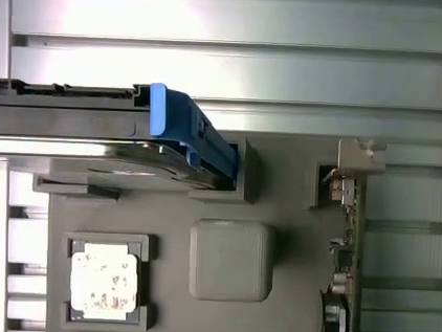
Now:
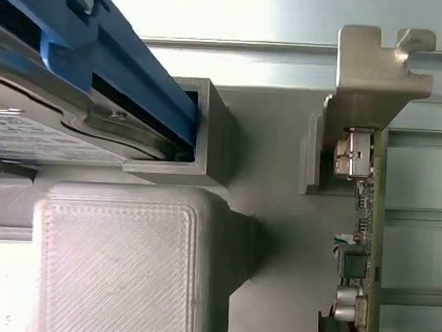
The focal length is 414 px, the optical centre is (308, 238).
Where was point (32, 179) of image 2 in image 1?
[117, 199]
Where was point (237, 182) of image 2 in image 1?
[260, 201]
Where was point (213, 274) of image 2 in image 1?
[268, 259]
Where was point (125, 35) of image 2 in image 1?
[212, 134]
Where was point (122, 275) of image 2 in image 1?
[231, 260]
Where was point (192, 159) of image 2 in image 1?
[233, 189]
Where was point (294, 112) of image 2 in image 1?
[300, 151]
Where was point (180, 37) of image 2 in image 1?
[219, 97]
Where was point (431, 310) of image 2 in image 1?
[398, 292]
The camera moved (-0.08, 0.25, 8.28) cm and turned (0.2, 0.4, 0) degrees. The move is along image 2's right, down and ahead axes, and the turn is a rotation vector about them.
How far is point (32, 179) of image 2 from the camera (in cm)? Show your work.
Match in image 1: (117, 199)
Lens distortion: small
Corrected for the turn = (117, 199) rotated by (-0.2, -0.4, 0) degrees = (114, 200)
Disparity in x = 114 - 32 = 82 px
Pixels from centre = 114 - 308 = -194 px
Depth = (focal length · move right - pixels from centre · move ahead) / disparity = (414 · (-0.08) - (-194) · 8.28) / 82 = (-33.12 - (-1606.32)) / 82 = 1573.2 / 82 = 19.2 cm
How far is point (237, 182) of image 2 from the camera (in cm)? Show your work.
Match in image 1: (260, 201)
Lens distortion: small
Corrected for the turn = (260, 201) rotated by (-0.2, -0.4, 0) degrees = (257, 202)
Disparity in x = 257 - 237 = 20 px
Pixels from centre = 257 - 308 = -51 px
Depth = (focal length · move right - pixels from centre · move ahead) / disparity = (414 · (-0.08) - (-51) · 8.28) / 20 = (-33.12 - (-422.28)) / 20 = 389.16 / 20 = 19.5 cm
